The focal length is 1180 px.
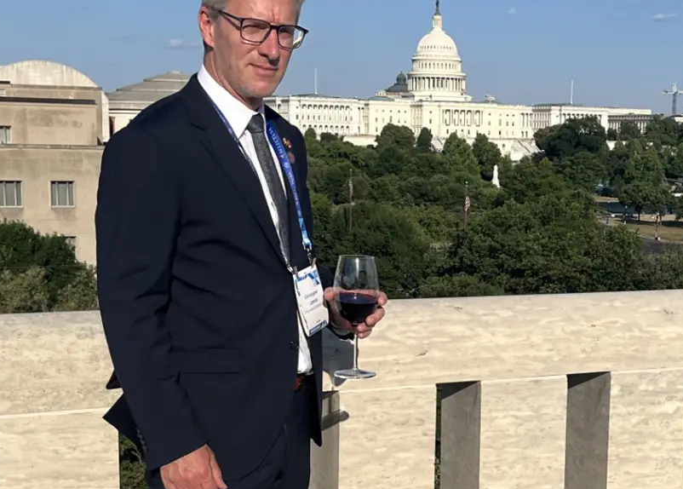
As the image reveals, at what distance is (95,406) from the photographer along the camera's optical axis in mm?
2772

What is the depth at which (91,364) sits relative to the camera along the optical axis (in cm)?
276

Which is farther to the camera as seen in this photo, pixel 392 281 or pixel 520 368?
pixel 392 281

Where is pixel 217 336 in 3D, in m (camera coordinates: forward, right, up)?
(2.33, -0.24, -0.18)

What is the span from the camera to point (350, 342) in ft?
9.58

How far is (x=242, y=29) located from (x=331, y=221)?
231 feet

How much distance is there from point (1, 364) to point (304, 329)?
70 cm

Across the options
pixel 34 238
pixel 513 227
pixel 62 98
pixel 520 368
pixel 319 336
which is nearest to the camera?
pixel 319 336

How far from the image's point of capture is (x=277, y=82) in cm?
249

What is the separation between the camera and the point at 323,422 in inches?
120

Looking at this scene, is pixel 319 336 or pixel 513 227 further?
pixel 513 227

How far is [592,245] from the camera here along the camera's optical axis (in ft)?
197

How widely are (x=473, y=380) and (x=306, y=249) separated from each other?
77cm

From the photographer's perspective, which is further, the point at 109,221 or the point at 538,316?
the point at 538,316

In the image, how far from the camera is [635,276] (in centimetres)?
5886

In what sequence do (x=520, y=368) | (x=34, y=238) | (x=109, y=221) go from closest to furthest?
1. (x=109, y=221)
2. (x=520, y=368)
3. (x=34, y=238)

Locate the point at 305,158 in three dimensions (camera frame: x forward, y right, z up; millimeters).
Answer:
(2749, -80, 196)

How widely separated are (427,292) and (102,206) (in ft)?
189

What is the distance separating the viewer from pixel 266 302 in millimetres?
2381

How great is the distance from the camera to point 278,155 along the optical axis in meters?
2.55

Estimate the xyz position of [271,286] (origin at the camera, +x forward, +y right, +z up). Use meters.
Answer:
(2.39, -0.14, -0.08)

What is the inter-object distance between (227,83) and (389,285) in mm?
62865

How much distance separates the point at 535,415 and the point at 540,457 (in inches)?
4.7
